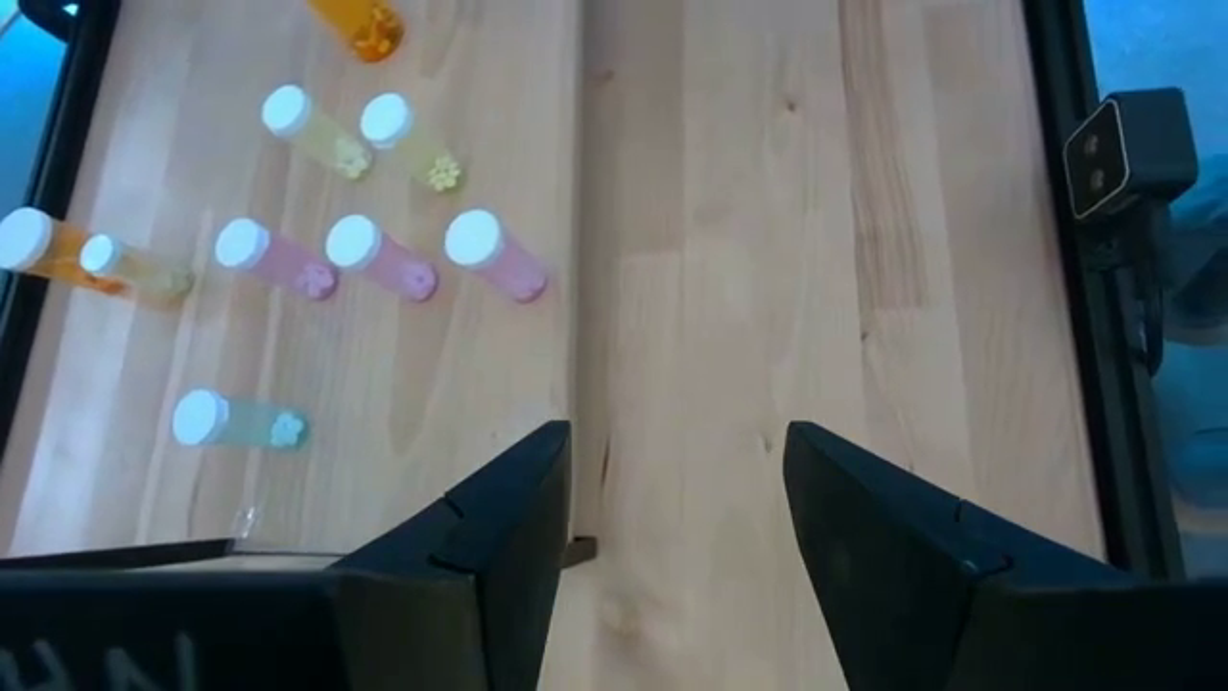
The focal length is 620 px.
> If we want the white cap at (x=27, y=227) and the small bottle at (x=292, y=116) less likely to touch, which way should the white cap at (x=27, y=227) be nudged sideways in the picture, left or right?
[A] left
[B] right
[A]
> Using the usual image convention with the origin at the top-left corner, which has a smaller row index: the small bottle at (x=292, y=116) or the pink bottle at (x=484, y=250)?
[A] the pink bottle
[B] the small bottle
[B]
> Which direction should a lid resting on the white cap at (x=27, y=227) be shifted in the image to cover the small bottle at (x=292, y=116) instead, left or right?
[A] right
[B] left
[A]
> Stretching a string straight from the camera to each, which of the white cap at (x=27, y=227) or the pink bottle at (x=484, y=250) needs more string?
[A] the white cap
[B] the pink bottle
[A]
